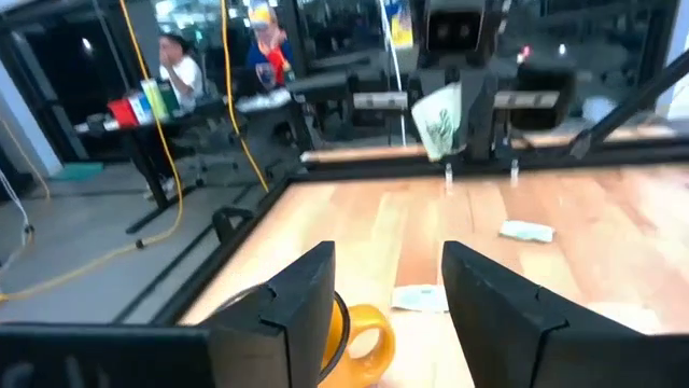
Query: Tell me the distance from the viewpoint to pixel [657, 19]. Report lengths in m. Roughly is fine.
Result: 2.8
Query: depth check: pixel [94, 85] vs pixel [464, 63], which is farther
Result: pixel [94, 85]
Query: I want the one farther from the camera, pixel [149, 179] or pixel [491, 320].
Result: pixel [149, 179]
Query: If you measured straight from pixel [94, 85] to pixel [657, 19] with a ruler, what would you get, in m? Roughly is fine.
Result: 5.4
